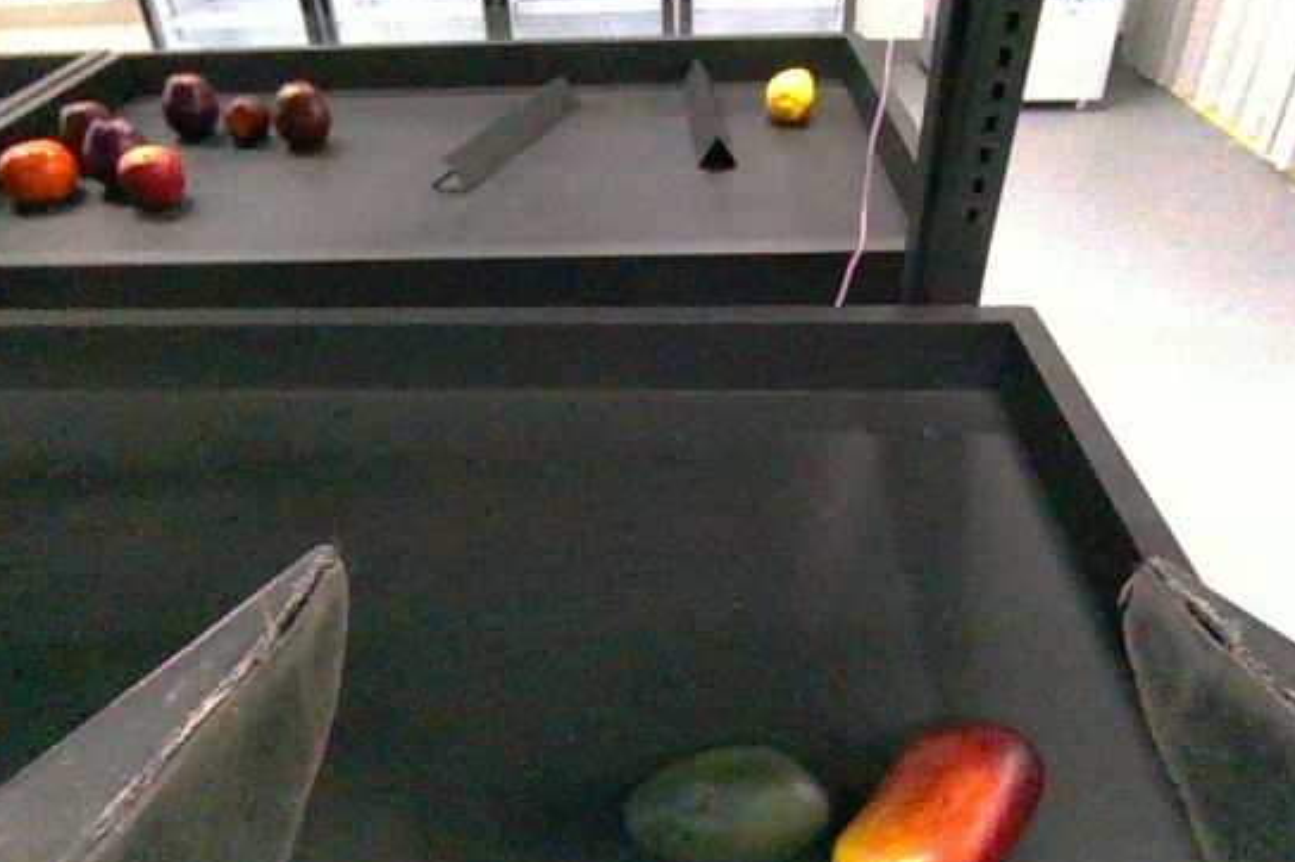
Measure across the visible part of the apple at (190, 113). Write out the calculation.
Real size ≈ 9.2 cm
Opposite edges: (190, 75), (190, 141)
Apparent size = 141 - 75 = 66 px
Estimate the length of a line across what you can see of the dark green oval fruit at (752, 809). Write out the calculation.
Real size ≈ 9.8 cm
Opposite edges: (627, 809), (827, 809)
Apparent size = 827 - 627 = 200 px
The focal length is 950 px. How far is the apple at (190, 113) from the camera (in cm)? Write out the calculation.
Depth = focal length · real size / apparent size = 950 · 9.2 / 66 = 132.4 cm
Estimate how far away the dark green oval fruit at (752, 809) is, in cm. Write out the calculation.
Depth = focal length · real size / apparent size = 950 · 9.8 / 200 = 46.5 cm
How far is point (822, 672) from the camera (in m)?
0.564
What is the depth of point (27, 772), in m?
0.065
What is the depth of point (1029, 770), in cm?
46.7
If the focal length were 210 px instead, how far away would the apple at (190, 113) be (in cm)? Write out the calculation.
Depth = focal length · real size / apparent size = 210 · 9.2 / 66 = 29.3 cm
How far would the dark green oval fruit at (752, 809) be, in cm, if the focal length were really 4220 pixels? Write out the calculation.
Depth = focal length · real size / apparent size = 4220 · 9.8 / 200 = 206.8 cm
